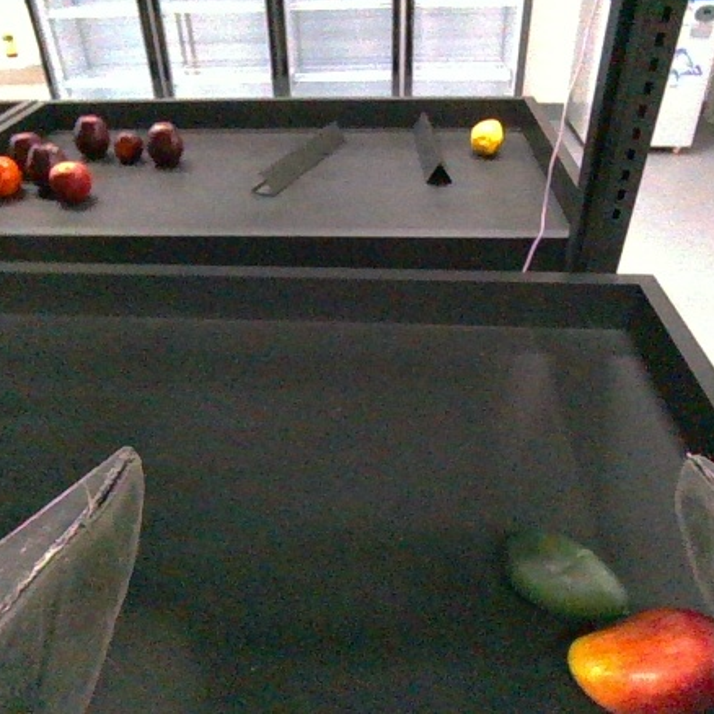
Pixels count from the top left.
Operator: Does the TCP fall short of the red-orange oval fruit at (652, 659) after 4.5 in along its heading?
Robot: Yes
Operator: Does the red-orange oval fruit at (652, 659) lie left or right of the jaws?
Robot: Right
